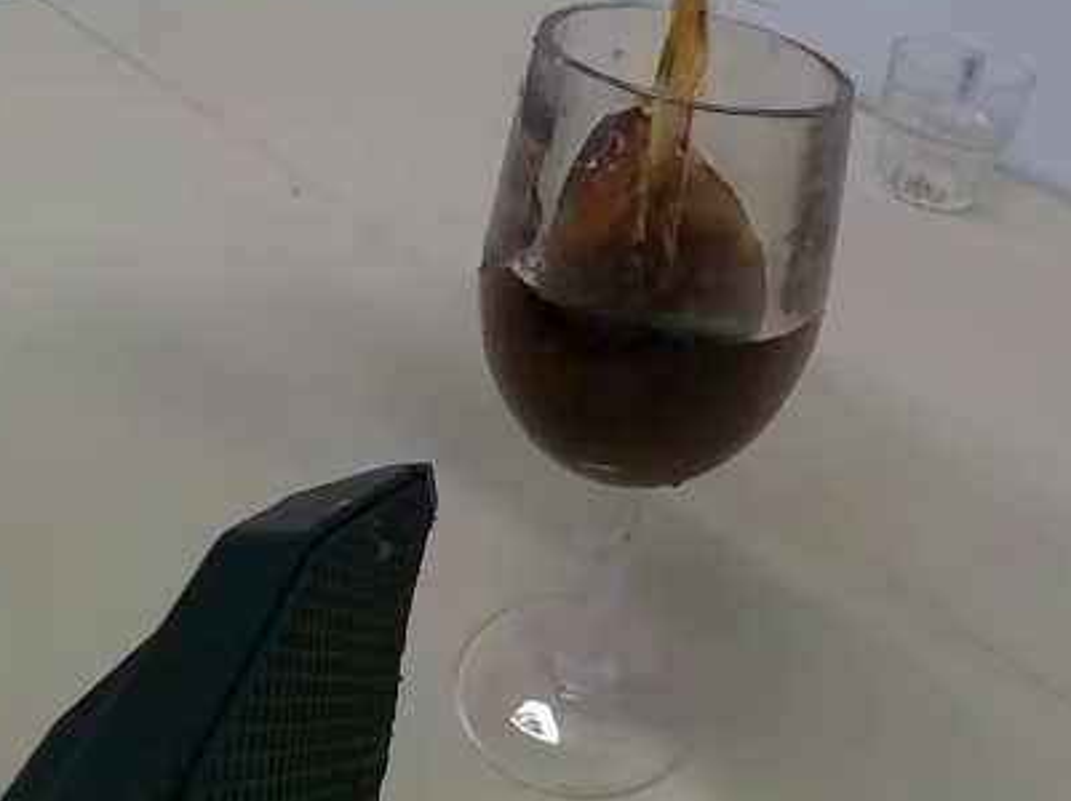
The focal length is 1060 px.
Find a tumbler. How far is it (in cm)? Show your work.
Position in the image: (952, 124)
Opposite edges: (916, 206), (968, 49)
Size in pixels = sqrt((968 - 916)^2 + (206 - 49)^2) = 165 px
True size ≈ 9.8 cm
Distance = focal length * true size / size in pixels = 1060 * 9.8 / 165 = 63.0 cm
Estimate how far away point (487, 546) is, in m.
0.328
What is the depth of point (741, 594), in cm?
33.1
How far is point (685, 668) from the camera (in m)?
0.303
